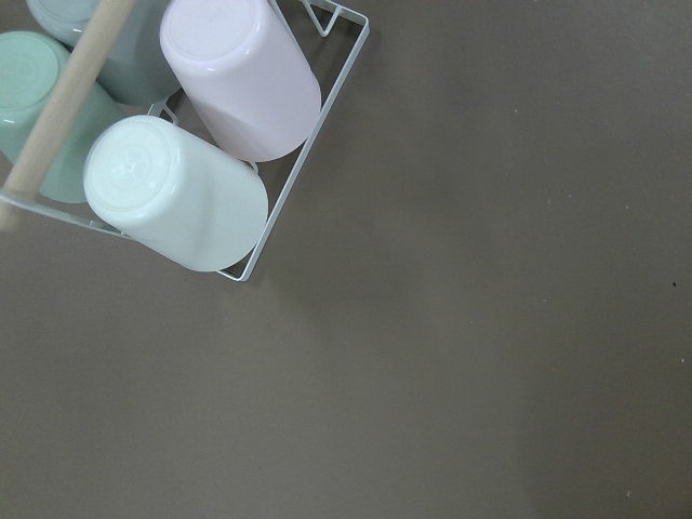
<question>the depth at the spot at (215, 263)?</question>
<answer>About 11.8 inches.</answer>
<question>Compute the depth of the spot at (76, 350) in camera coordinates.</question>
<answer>About 15.7 inches.</answer>
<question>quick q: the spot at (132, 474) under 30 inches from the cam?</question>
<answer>Yes.</answer>
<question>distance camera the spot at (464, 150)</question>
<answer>About 15.1 inches.</answer>
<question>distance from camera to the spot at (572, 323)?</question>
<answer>About 14.3 inches.</answer>
